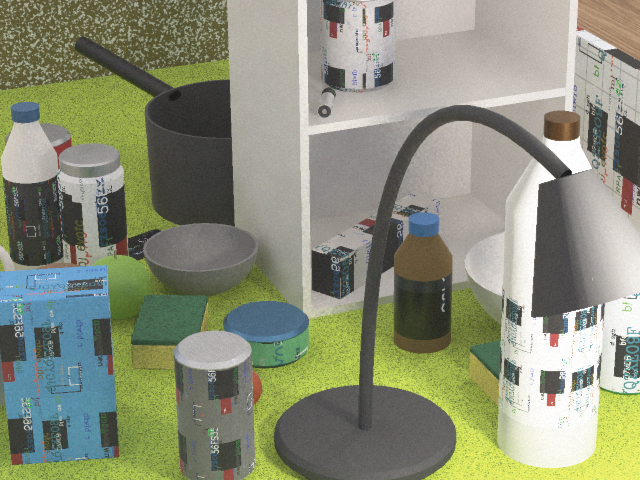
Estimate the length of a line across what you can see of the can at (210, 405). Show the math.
Actual size ≈ 6.4 cm
Edges: (177, 406), (252, 404)
Size in pixels = √((252 - 177)² + (406 - 404)²) = 75 px
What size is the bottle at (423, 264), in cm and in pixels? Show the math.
Actual size ≈ 14.0 cm
Edges: (423, 212), (423, 353)
Size in pixels = 353 - 212 = 141 px
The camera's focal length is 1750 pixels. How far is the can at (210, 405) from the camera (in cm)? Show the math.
Distance = focal length × actual size / size in pixels = 1750 × 6.4 / 75 = 149.3 cm
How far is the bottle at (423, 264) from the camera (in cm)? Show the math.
Distance = focal length × actual size / size in pixels = 1750 × 14.0 / 141 = 173.8 cm
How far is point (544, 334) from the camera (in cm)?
148.0
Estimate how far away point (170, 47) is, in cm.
251.3
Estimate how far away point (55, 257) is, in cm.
189.3
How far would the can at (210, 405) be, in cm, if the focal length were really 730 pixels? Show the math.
Distance = focal length × actual size / size in pixels = 730 × 6.4 / 75 = 62.3 cm
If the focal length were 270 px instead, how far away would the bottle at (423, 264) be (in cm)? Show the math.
Distance = focal length × actual size / size in pixels = 270 × 14.0 / 141 = 26.8 cm
